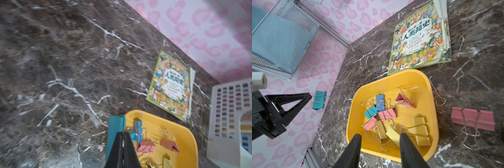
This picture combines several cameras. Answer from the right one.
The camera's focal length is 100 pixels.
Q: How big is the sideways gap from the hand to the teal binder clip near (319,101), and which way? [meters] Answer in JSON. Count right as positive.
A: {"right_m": -0.16}
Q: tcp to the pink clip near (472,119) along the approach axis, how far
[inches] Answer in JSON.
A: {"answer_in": 2}
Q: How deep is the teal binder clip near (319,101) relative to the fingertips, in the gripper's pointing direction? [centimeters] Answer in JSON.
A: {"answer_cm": 14}
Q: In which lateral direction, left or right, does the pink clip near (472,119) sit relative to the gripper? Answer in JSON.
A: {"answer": "right"}
